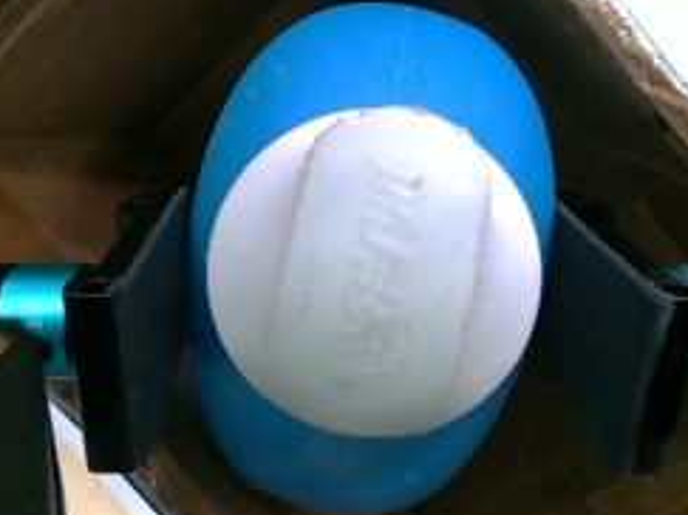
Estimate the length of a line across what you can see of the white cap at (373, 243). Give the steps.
Actual size ≈ 4.1 cm
Edge pixels: (373, 108), (373, 434)
Size in pixels = 434 - 108 = 326 px
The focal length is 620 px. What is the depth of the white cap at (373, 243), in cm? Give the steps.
Distance from the camera = focal length * actual size / size in pixels = 620 * 4.1 / 326 = 7.8 cm
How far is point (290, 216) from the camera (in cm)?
7.4
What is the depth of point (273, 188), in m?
0.075
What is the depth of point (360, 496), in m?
0.093
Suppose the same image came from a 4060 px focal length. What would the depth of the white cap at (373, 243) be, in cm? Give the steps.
Distance from the camera = focal length * actual size / size in pixels = 4060 * 4.1 / 326 = 51.1 cm
